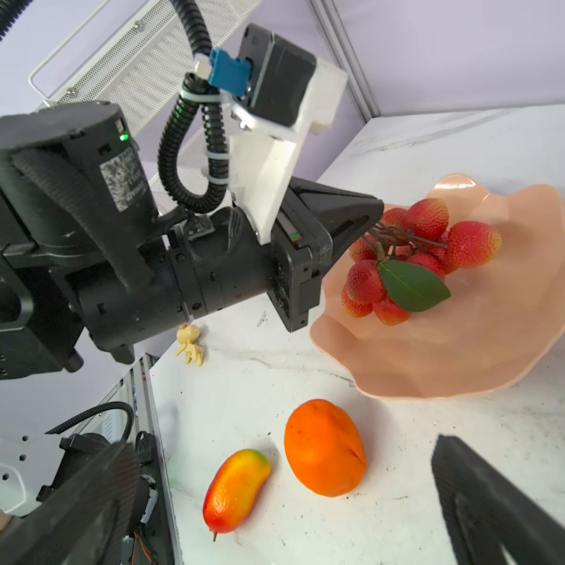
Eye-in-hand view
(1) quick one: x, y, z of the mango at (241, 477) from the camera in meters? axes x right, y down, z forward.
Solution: (-0.042, 0.201, 0.333)
